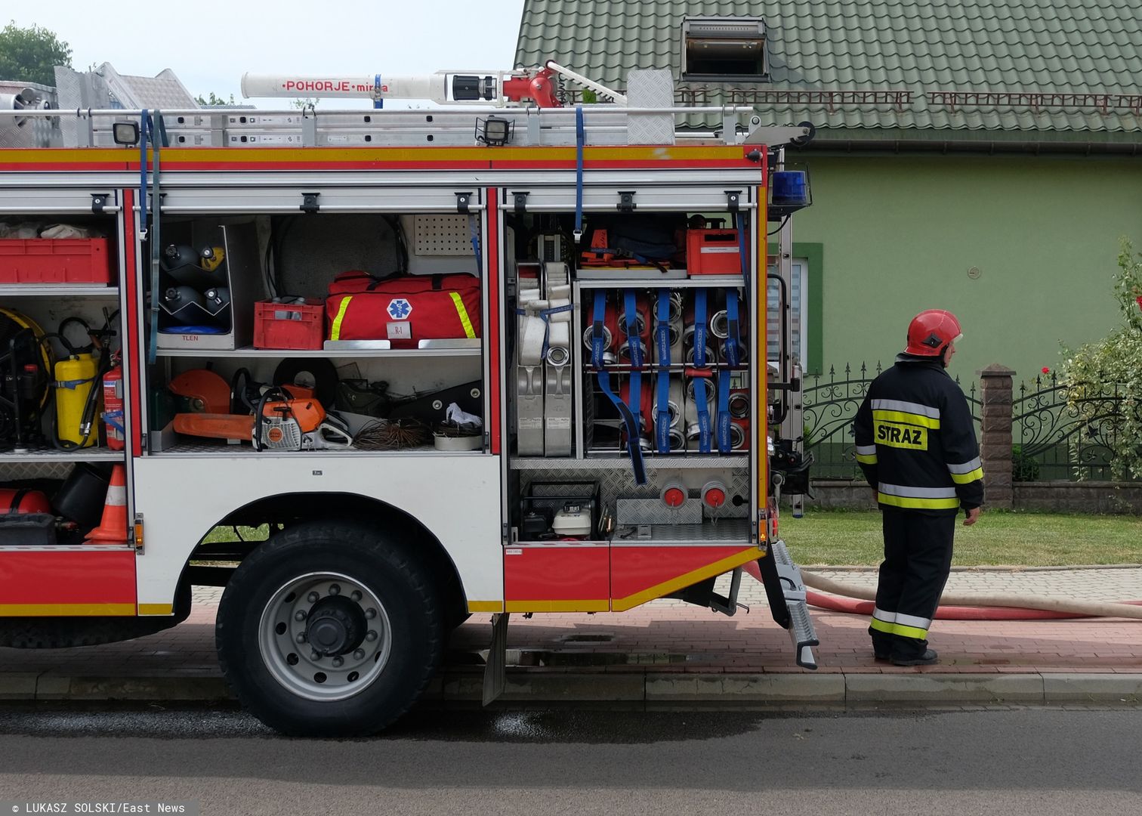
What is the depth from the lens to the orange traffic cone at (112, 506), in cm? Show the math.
Opposite edges: (115, 464), (115, 544)
True size across the view ~ 36.6 cm
Apparent size = 544 - 464 = 80 px
Focal length ~ 1240 px
Depth = focal length * true size / apparent size = 1240 * 36.6 / 80 = 567.3 cm
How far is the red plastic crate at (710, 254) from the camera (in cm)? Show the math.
Opposite edges: (686, 251), (739, 251)
True size across the view ~ 24.6 cm
Apparent size = 739 - 686 = 53 px
Depth = focal length * true size / apparent size = 1240 * 24.6 / 53 = 575.5 cm
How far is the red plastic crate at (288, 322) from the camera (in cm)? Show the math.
Opposite edges: (253, 325), (325, 325)
True size across the view ~ 33.7 cm
Apparent size = 325 - 253 = 72 px
Depth = focal length * true size / apparent size = 1240 * 33.7 / 72 = 580.4 cm
